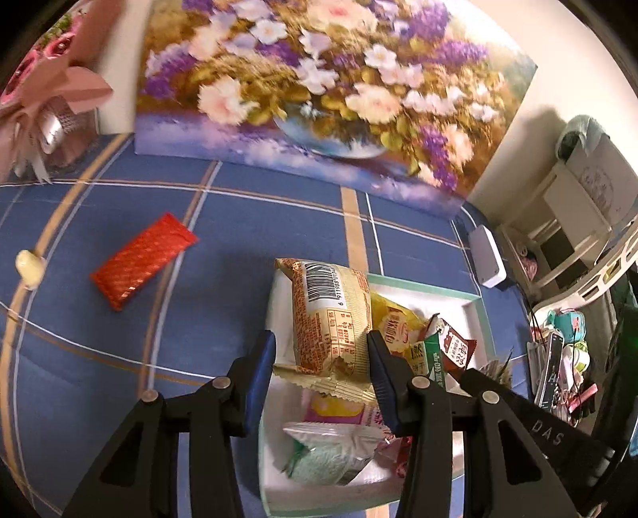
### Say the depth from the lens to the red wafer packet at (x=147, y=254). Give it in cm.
20.9

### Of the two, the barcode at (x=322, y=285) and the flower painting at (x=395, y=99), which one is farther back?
flower painting

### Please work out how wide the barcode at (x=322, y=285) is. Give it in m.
0.019

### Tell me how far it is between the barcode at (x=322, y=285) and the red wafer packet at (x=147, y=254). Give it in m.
0.195

